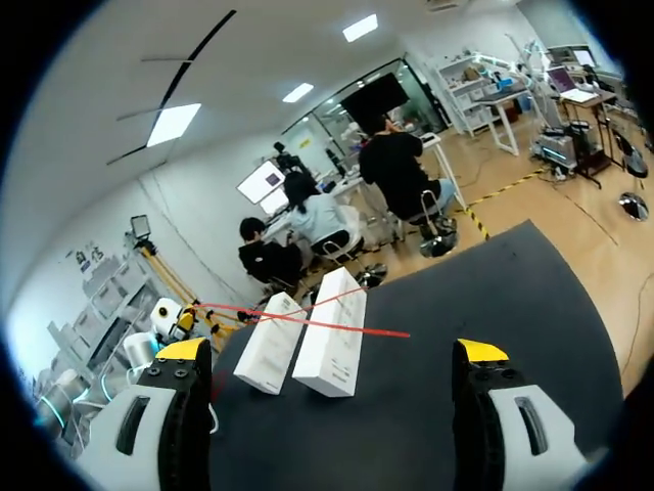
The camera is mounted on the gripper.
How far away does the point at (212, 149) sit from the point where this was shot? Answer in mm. 3284
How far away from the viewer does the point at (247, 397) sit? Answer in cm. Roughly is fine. 49
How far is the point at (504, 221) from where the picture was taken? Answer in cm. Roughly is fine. 132
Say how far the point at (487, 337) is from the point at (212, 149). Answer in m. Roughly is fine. 4.42
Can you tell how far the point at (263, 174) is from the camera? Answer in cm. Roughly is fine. 242
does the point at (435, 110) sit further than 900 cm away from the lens no
